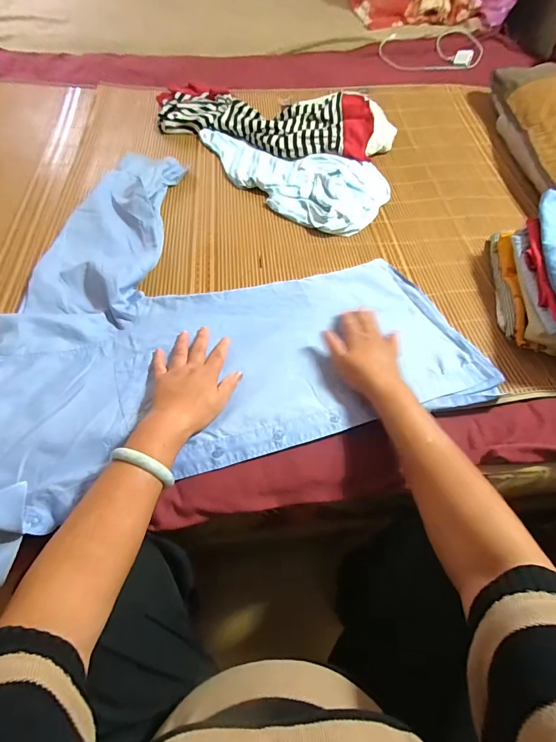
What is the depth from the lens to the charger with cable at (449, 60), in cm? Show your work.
Edge pixels: (377, 52), (483, 48)
Physical size across the line of sight: about 34.1 cm
Apparent size = sqrt((483 - 377)^2 + (52 - 48)^2) = 106 px
Focal length: about 360 px
Depth = focal length * physical size / apparent size = 360 * 34.1 / 106 = 115.8 cm
